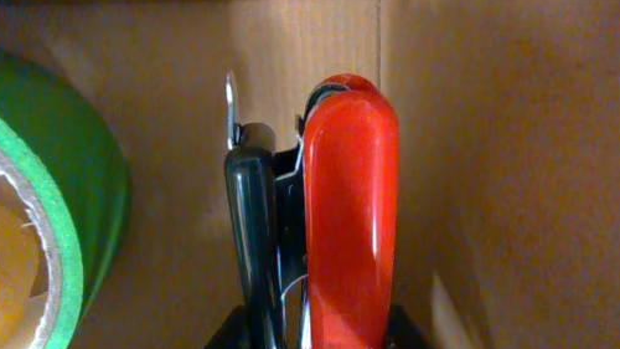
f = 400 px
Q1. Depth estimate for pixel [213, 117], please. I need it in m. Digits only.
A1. 0.133

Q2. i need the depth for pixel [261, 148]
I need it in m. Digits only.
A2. 0.072

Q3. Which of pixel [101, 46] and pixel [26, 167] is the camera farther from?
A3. pixel [101, 46]

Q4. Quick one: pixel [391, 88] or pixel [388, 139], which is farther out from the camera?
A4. pixel [391, 88]

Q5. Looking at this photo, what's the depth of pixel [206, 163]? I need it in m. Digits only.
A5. 0.136

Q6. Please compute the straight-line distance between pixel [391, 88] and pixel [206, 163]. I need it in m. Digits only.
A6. 0.067

